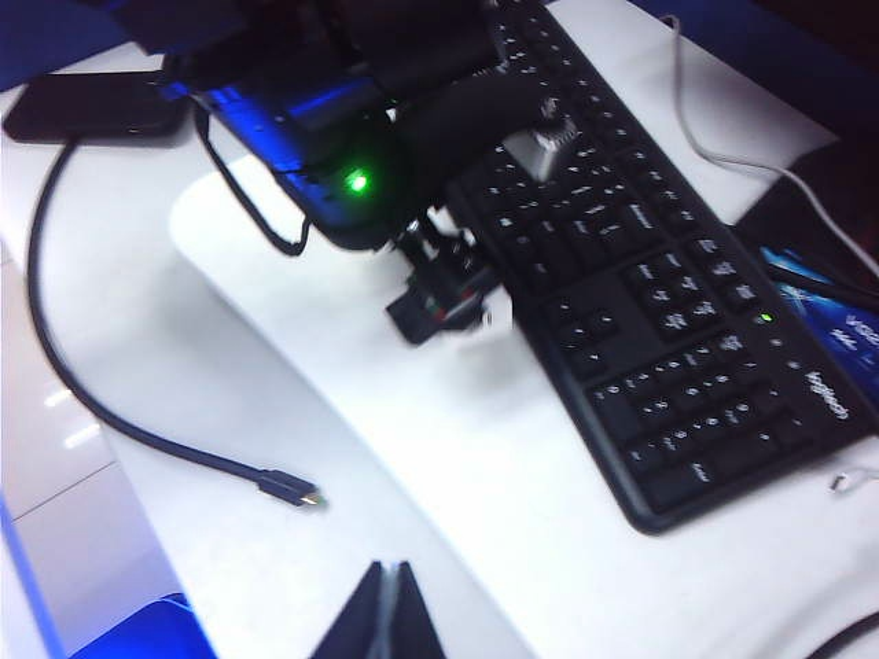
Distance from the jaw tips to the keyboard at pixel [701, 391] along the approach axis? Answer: That'd be 226 mm.
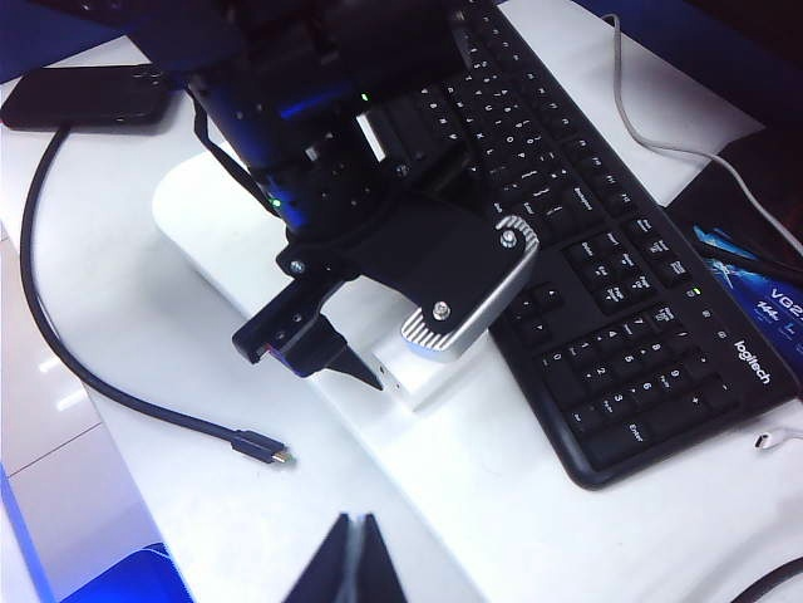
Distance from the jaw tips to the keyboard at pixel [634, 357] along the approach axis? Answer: That'd be 226 mm.
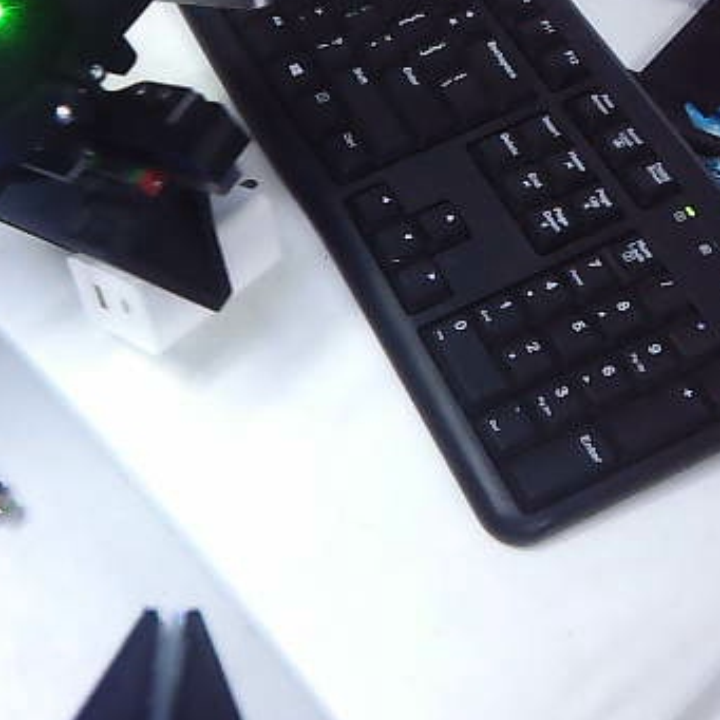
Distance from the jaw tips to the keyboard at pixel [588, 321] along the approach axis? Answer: That'd be 234 mm.
